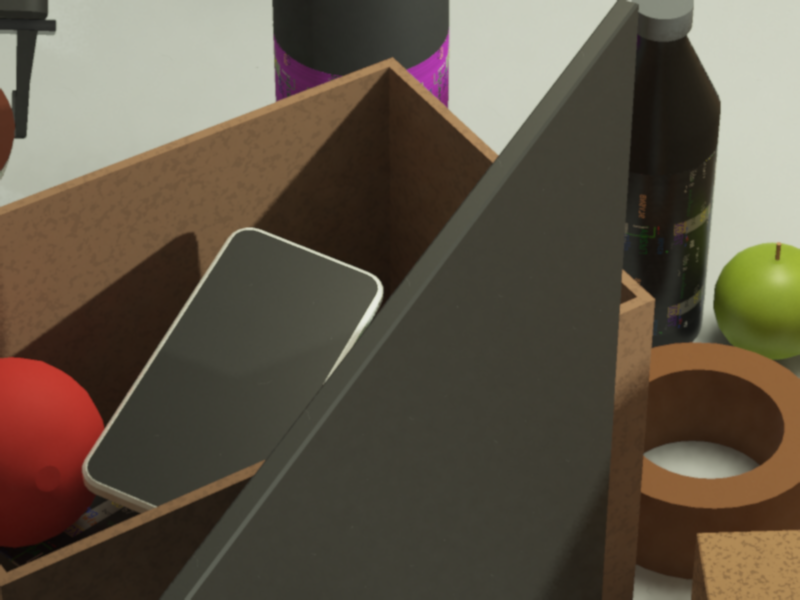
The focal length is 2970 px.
Between point x=680, y=489 and the phone near x=232, y=370, the distance is twenty-four centimetres.
Between point x=246, y=501 and point x=187, y=48, the distance is eighty-nine centimetres.
Between point x=326, y=302 and point x=584, y=478, the distance is seventeen centimetres.
From the camera, point x=187, y=48 is more distant than point x=680, y=489 by thirty-five centimetres.
The nearer to the camera, of point x=246, y=501 and point x=326, y=302, is point x=246, y=501.
